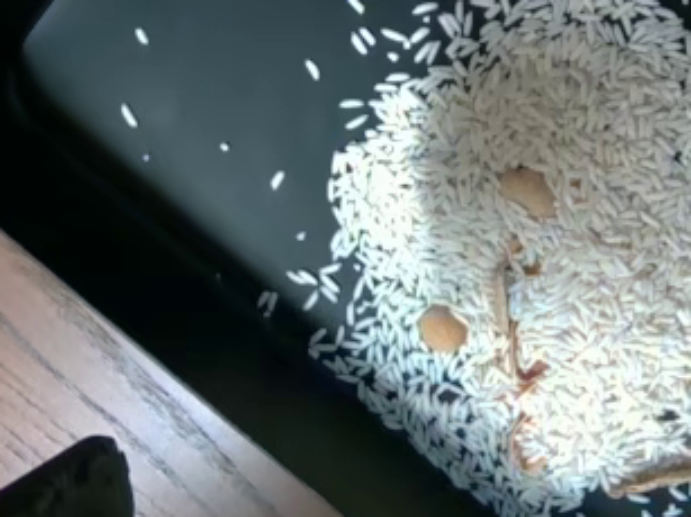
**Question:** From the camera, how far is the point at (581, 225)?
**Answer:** From the viewpoint of this photo, the point at (581, 225) is 19.3 centimeters away.

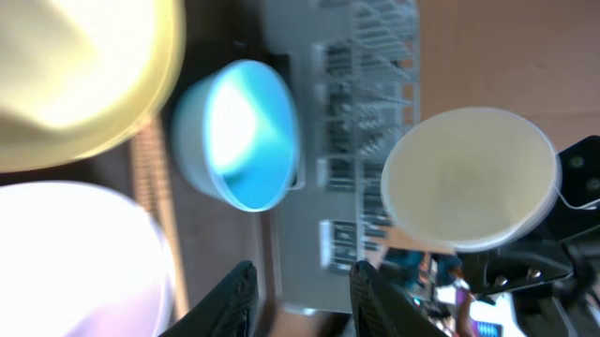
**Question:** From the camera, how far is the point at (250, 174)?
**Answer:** From the viewpoint of this photo, the point at (250, 174) is 29.0 centimeters away.

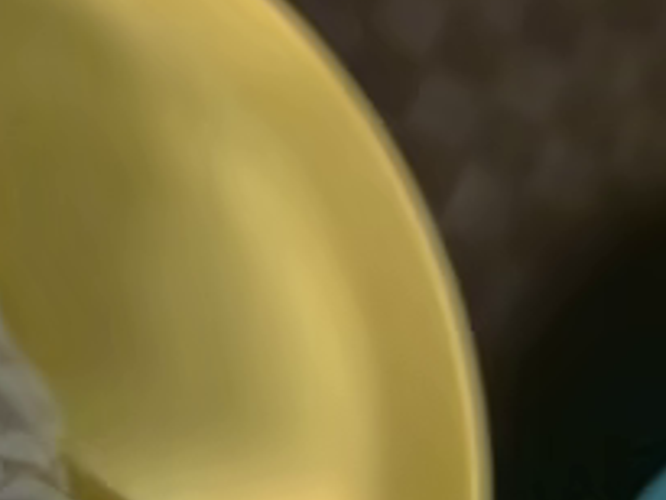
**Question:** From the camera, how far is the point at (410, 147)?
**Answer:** From the viewpoint of this photo, the point at (410, 147) is 18.4 centimeters away.

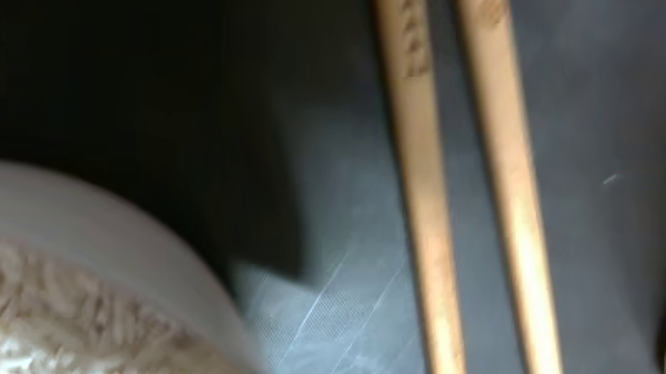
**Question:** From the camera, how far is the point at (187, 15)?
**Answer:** From the viewpoint of this photo, the point at (187, 15) is 9.0 centimeters away.

